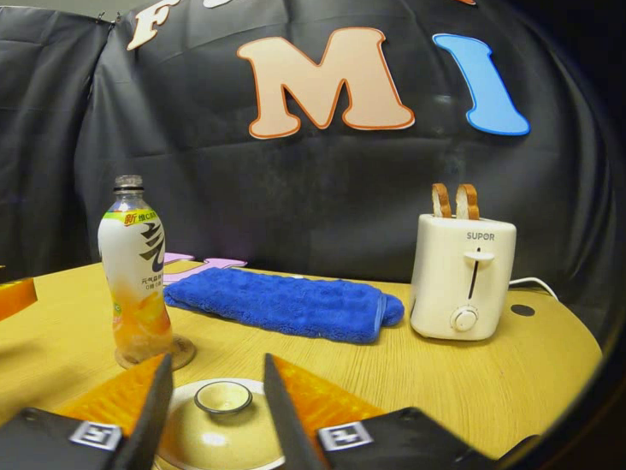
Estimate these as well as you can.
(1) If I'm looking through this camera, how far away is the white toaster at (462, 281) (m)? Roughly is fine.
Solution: 0.30 m
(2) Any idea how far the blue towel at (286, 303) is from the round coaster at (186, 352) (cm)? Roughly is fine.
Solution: 17 cm
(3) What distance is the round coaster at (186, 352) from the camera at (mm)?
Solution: 267 mm
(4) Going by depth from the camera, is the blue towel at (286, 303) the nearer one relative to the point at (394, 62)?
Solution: yes
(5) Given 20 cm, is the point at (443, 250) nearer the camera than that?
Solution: no
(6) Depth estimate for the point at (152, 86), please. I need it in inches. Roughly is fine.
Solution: 27 in
